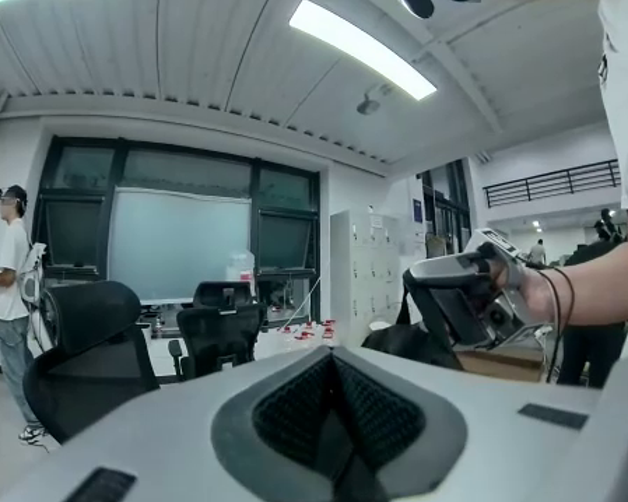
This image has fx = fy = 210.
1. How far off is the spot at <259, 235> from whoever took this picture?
267.8cm
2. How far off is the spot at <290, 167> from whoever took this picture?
294.5cm
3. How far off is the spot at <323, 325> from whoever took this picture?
245.0cm
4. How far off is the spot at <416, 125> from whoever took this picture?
223.3cm
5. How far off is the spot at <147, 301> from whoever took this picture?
199.7cm
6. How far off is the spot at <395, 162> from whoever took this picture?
328.9cm
